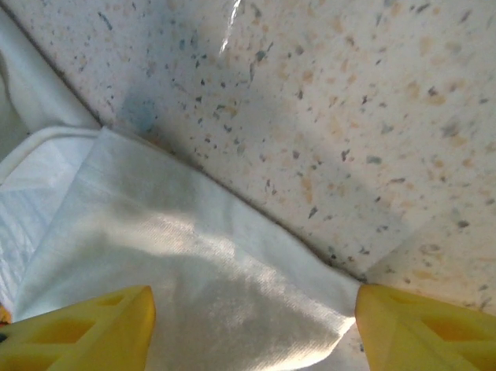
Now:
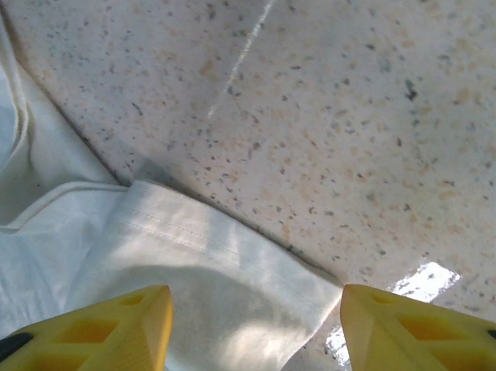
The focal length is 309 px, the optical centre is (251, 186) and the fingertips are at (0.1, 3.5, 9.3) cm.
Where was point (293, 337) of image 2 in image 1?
[305, 353]
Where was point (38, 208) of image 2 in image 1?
[17, 160]
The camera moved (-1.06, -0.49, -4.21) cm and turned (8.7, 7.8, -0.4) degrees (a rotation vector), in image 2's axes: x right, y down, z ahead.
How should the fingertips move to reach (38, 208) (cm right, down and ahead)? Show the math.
In image 1: (17, 160)
Lens distortion: small
With the camera's turn undone = (17, 160) rotated by (-8.7, -7.8, 0.4) degrees = (-57, 205)
Parallax in x = -57 - 38 = -95 px
Pixels from centre = -57 - 251 = -308 px
Depth = (focal length × move right - pixels from centre × move ahead) / parallax = (309 × (-1.06) - (-308) × (-4.21)) / (-95) = (-327.54 - 1296.68) / (-95) = -1624.22 / (-95) = 17.1 cm
Right of the camera ≈ -11.9 cm
Down from the camera ≈ 1.3 cm
From the fingertips = (right, down, depth) - fingertips = (-11.9, 1.3, 17.1) - (0.1, 3.5, 9.3) = (-12.0, -2.2, 7.8) cm
Would closing now pinch that exact spot? no
